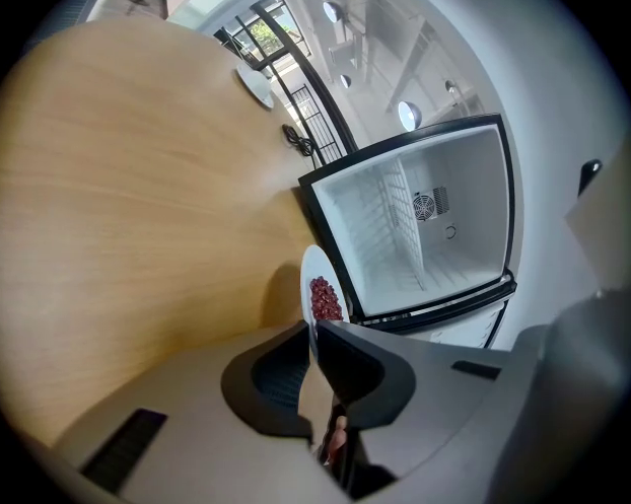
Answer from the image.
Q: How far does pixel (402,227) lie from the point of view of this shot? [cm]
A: 47 centimetres or so.
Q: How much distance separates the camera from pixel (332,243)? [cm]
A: Maybe 33 centimetres.
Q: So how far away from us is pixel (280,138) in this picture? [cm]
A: Roughly 33 centimetres from the viewpoint.
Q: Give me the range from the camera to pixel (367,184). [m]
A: I'd estimate 0.43 metres.
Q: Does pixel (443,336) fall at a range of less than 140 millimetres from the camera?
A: no
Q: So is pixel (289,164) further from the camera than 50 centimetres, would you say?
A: no
